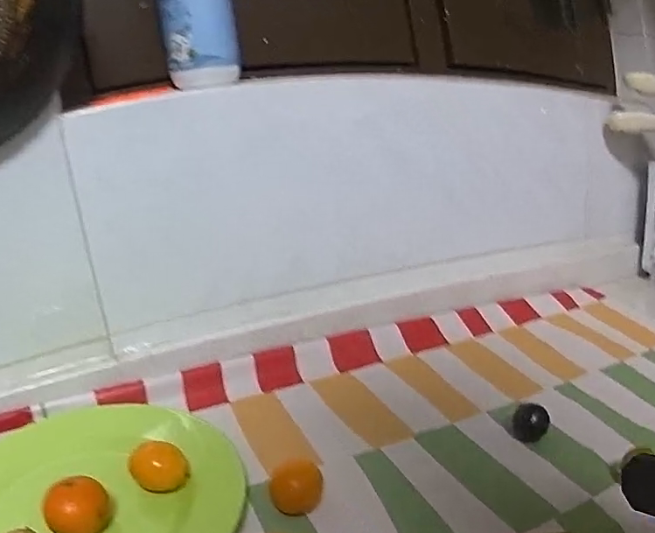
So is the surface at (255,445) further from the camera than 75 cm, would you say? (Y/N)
N

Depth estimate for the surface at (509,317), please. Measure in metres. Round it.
0.55 m

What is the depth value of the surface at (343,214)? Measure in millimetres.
481 mm

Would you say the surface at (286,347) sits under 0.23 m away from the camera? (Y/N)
N

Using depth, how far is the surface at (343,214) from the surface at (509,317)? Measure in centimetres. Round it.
21 cm

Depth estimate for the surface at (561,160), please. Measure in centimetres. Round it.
60 cm

